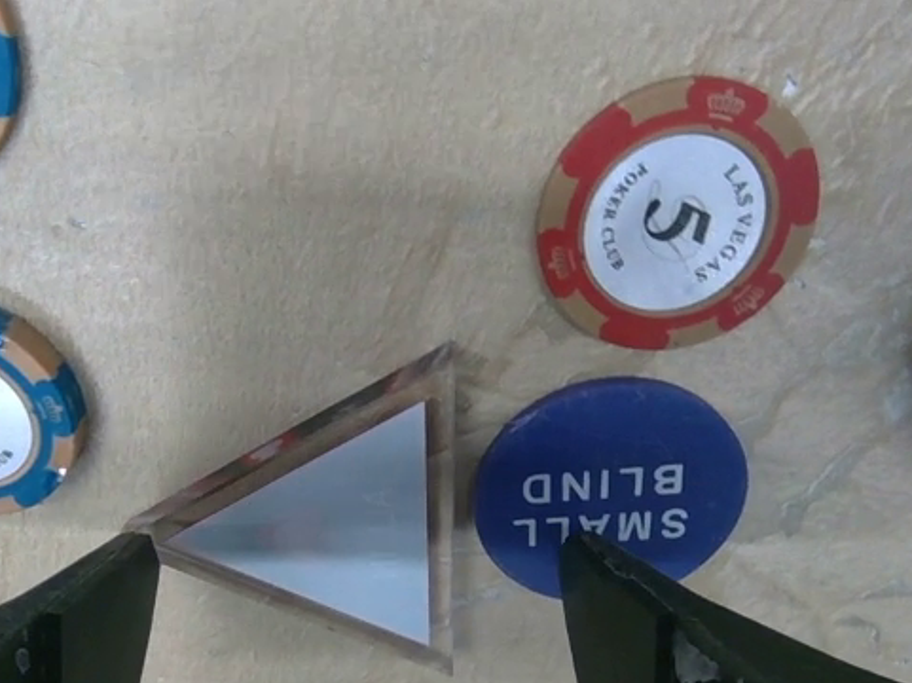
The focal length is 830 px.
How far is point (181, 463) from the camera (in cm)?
14.9
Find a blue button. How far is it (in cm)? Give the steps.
Position in the image: (615, 461)
Edges: (474, 503), (745, 462)
Span in the image = sqrt((745 - 474)^2 + (503 - 462)^2) = 274 px
True span ≈ 4.7 cm
Distance = focal length * true span / span in the image = 830 * 4.7 / 274 = 14.2 cm
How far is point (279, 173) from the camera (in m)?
0.12
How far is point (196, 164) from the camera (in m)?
0.12
